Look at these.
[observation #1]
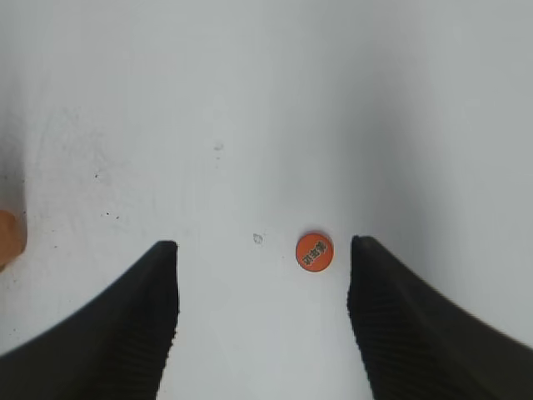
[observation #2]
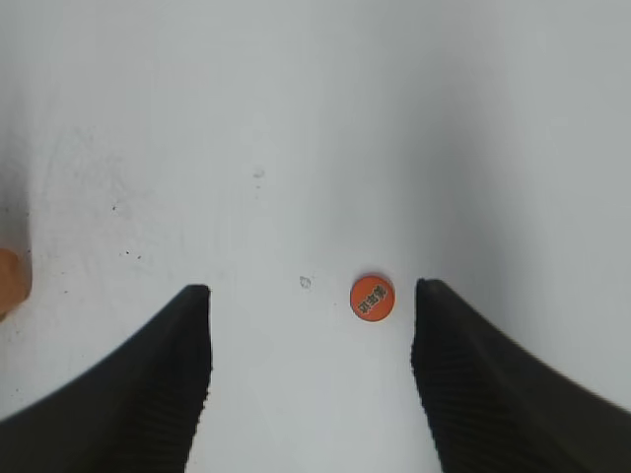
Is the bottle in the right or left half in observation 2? left
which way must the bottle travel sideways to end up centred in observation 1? right
